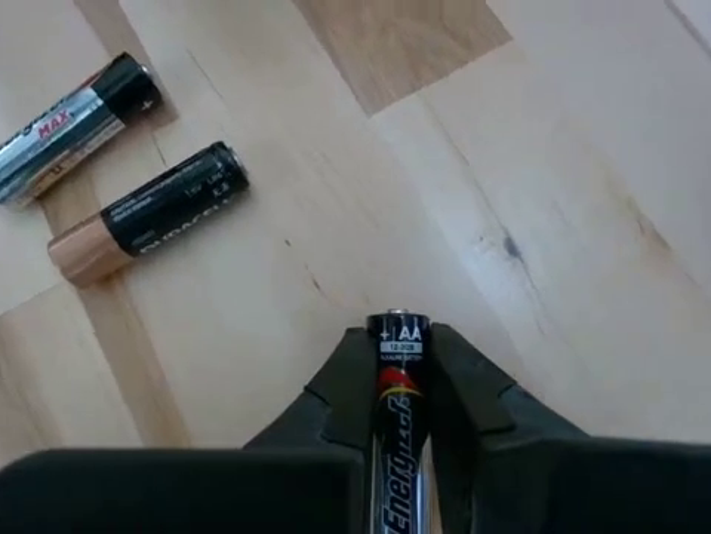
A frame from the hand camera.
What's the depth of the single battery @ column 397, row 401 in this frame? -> approx. 9.2 cm
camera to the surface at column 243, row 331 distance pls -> approx. 11.5 cm
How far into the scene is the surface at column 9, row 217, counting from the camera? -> approx. 12.2 cm
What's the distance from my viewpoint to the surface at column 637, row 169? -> approx. 12.5 cm
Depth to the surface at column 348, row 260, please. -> approx. 11.9 cm
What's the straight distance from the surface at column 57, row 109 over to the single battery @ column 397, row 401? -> approx. 10.7 cm
